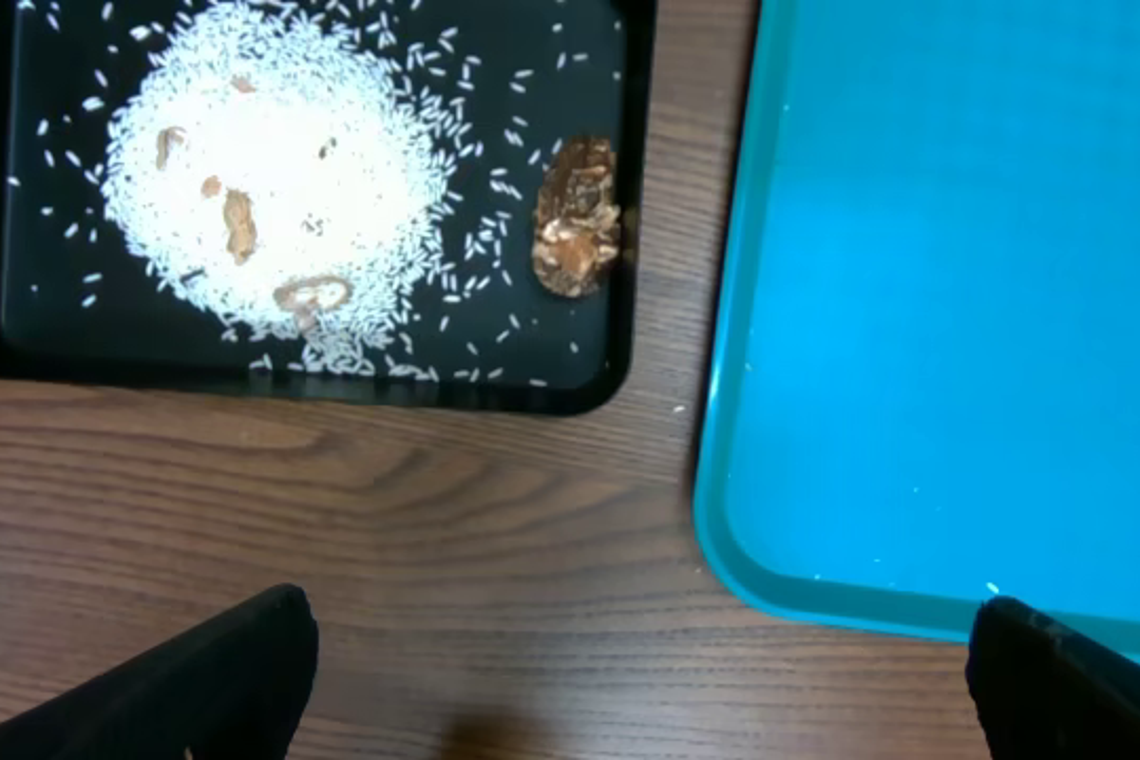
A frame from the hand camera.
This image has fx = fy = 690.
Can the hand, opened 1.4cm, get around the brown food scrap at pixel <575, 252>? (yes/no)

no

